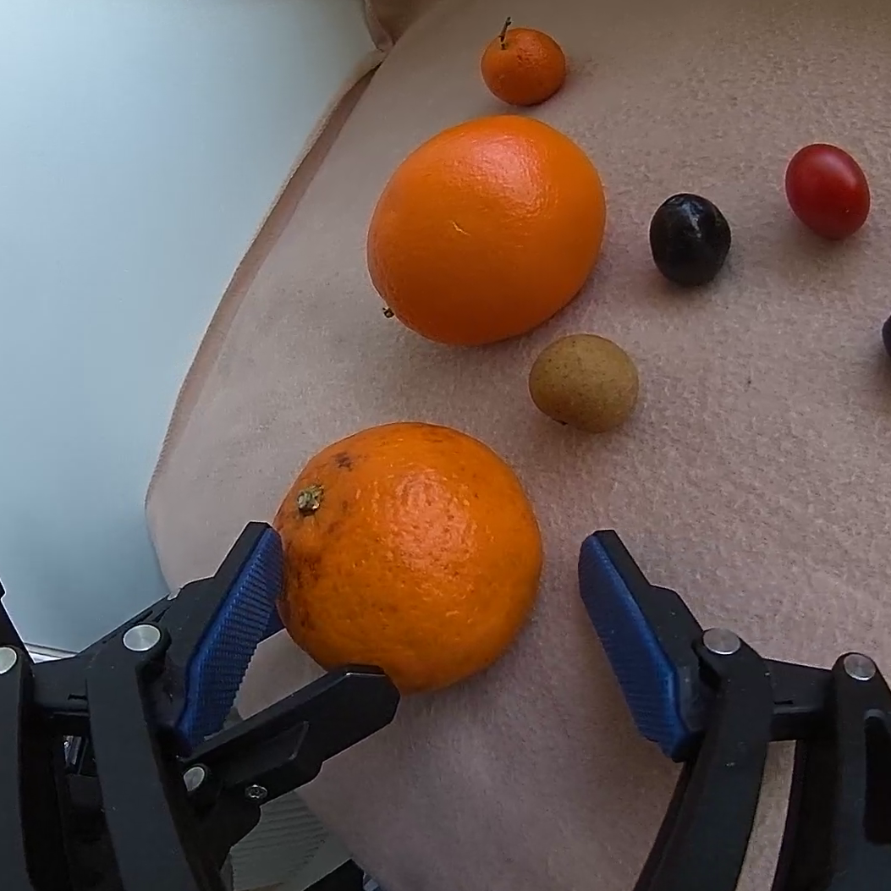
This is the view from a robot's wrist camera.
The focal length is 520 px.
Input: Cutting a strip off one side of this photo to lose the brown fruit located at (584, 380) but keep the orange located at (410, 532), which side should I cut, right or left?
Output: right
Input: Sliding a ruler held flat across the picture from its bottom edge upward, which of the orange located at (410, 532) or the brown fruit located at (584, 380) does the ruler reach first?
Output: the orange
